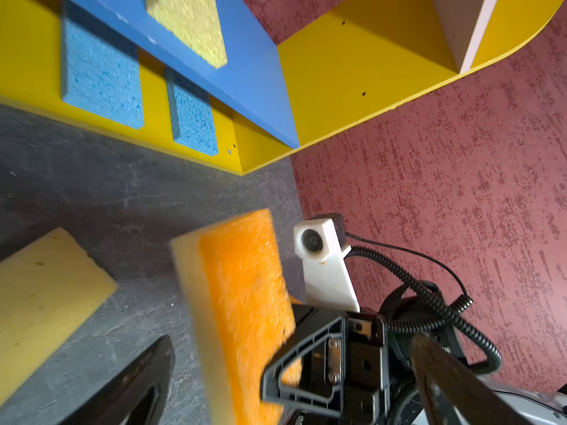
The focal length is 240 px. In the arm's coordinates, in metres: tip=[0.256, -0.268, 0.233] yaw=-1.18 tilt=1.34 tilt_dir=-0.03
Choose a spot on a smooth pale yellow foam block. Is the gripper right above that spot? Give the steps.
Smooth pale yellow foam block: pixel (22, 306)
Going straight down, the gripper lands at: (220, 356)
Offset right in the image ~ -0.030 m
Offset up in the image ~ 0.038 m
Image right, in the arm's axes = (cos(yaw), sin(yaw)) = (cos(-1.18), sin(-1.18)) = (0.381, -0.925)
Image up, in the arm's axes = (-sin(yaw), cos(yaw)) = (0.925, 0.381)
Move = offset right * image right + offset up * image up = -0.030 * (0.381, -0.925) + 0.038 * (0.925, 0.381) = (0.024, 0.042) m
Goal = tip + move = (0.256, -0.268) + (0.024, 0.042) = (0.280, -0.226) m
Length of the move = sqrt(0.024**2 + 0.042**2) = 0.048 m
Lined up (within 0.02 m)? 0.048 >= 0.02, so no
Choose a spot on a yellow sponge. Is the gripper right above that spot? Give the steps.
Yellow sponge: pixel (190, 18)
Going straight down, the gripper lands at: (220, 356)
Offset right in the image ~ -0.069 m
Offset up in the image ~ 0.237 m
Image right, in the arm's axes = (cos(yaw), sin(yaw)) = (cos(-1.18), sin(-1.18)) = (0.381, -0.925)
Image up, in the arm's axes = (-sin(yaw), cos(yaw)) = (0.925, 0.381)
Move = offset right * image right + offset up * image up = -0.069 * (0.381, -0.925) + 0.237 * (0.925, 0.381) = (0.193, 0.154) m
Goal = tip + move = (0.256, -0.268) + (0.193, 0.154) = (0.449, -0.114) m
Length of the move = sqrt(0.193**2 + 0.154**2) = 0.247 m
Lined up (within 0.02 m)? 0.247 >= 0.02, so no
